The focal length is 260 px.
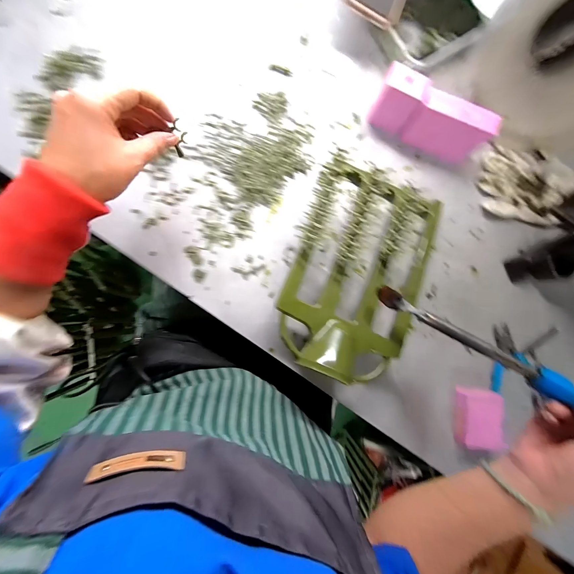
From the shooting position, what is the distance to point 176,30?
1.319 ft

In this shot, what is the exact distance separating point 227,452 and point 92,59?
0.534 m

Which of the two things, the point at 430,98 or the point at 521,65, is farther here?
the point at 521,65

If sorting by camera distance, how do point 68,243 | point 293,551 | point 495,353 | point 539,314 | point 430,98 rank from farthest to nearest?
1. point 539,314
2. point 430,98
3. point 495,353
4. point 68,243
5. point 293,551

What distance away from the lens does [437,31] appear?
0.425 metres

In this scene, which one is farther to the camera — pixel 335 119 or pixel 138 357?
pixel 335 119

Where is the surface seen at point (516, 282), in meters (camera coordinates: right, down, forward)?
(0.376, -0.006, 0.421)

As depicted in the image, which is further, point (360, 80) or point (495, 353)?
point (360, 80)

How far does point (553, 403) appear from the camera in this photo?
9.87 inches

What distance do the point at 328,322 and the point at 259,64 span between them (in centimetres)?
40.9

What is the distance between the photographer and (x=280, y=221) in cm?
38.4

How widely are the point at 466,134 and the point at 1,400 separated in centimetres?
60.5

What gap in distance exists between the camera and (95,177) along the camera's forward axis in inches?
8.93

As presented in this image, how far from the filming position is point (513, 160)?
433mm

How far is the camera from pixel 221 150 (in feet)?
1.249

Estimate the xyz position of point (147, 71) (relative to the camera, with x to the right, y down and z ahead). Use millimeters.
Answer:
(-203, -313, 389)

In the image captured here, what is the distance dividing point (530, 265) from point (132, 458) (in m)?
0.550

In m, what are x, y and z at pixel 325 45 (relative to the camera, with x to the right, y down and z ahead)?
(0.061, -0.383, 0.421)

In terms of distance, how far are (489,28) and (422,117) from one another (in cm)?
15.8

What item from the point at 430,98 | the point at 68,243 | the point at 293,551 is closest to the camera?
the point at 293,551

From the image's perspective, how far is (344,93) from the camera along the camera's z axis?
41.8 centimetres

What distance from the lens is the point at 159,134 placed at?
271 mm

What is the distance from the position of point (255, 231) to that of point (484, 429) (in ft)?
1.408
